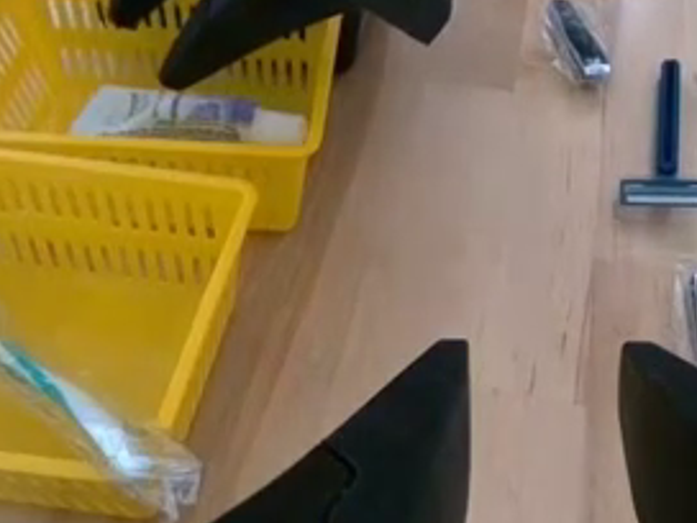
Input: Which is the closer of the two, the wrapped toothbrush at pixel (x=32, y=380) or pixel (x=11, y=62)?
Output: the wrapped toothbrush at pixel (x=32, y=380)
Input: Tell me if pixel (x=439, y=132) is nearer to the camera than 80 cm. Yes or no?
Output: yes
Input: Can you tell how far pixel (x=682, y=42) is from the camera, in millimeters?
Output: around 444 mm
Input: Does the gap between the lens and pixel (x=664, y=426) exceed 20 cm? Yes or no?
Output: no
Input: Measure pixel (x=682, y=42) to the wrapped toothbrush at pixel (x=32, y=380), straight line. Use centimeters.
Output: around 37.2 cm
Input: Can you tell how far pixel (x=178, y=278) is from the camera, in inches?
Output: around 13.1 in
